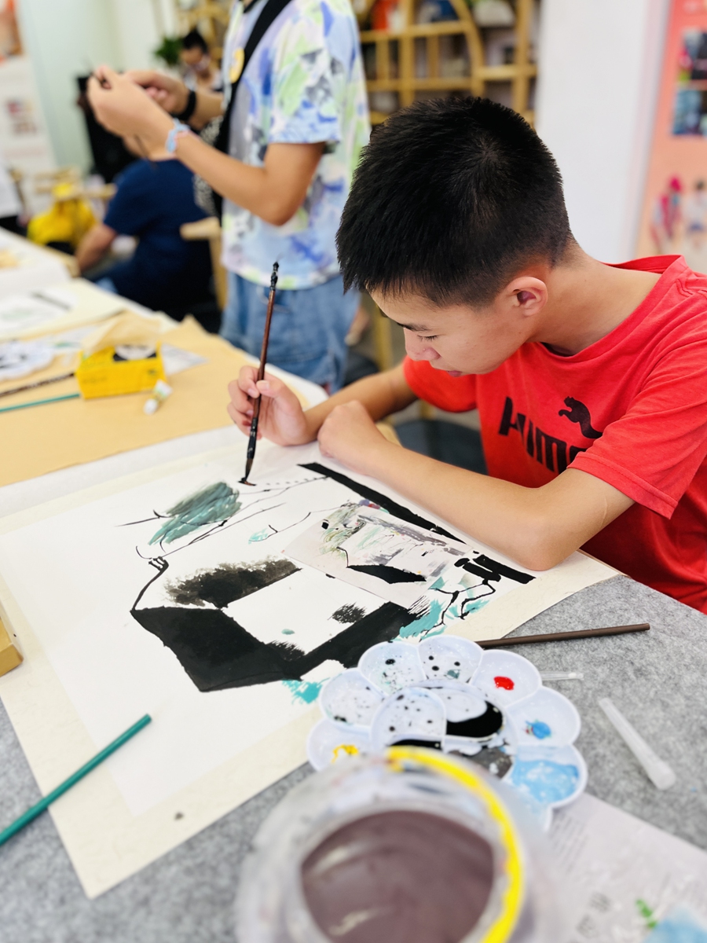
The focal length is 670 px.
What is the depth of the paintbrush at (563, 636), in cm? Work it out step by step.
Opposite edges: (479, 645), (650, 627)
Actual size parallel to the image plane ≈ 14.0 cm
Apparent size = √((650 - 479)² + (645 - 627)²) = 172 px
Distance = focal length · actual size / apparent size = 670 · 14.0 / 172 = 54.5 cm
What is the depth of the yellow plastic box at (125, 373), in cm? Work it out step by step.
Opposite edges: (75, 375), (163, 364)
Actual size parallel to the image plane ≈ 14.2 cm
Apparent size = √((163 - 75)² + (375 - 364)²) = 89 px
Distance = focal length · actual size / apparent size = 670 · 14.2 / 89 = 106.9 cm
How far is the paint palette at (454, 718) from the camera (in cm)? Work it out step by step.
Opposite edges: (319, 693), (585, 764)
Actual size parallel to the image plane ≈ 19.8 cm
Apparent size = √((585 - 319)² + (764 - 693)²) = 275 px
Distance = focal length · actual size / apparent size = 670 · 19.8 / 275 = 48.2 cm
